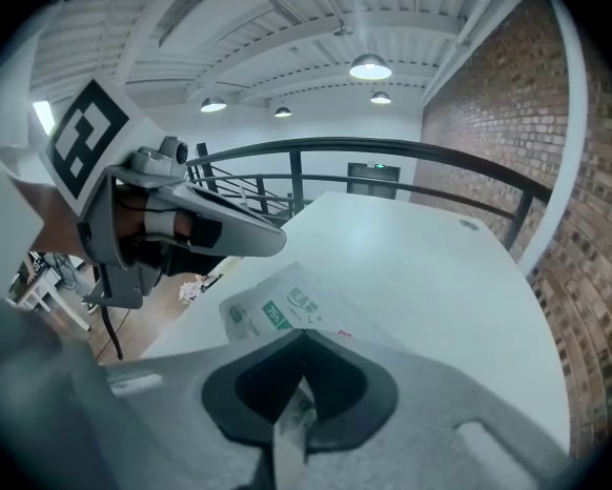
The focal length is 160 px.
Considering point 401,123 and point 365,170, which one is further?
point 365,170

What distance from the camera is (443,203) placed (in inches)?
84.02

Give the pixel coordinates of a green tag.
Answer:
(274, 317)

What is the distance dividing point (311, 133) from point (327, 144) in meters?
5.938

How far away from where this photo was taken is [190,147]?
3.441m

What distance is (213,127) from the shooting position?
3.796 m

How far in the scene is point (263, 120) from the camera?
5301 millimetres

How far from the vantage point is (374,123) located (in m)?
4.509

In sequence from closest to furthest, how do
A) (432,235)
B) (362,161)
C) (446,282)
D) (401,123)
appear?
(446,282), (432,235), (401,123), (362,161)

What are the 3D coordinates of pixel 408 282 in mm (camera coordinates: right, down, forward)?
(163, 58, 224)

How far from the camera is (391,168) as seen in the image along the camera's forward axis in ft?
17.656

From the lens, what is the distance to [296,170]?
100.6 centimetres

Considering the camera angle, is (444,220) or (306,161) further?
(306,161)

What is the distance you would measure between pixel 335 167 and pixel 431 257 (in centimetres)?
669.6

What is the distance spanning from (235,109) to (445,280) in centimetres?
654.2

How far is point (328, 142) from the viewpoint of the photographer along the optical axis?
2.602 ft

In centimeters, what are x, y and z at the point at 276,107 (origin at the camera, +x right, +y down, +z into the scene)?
(-116.8, -546.1, 515.0)

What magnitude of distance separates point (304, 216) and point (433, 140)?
4.558m
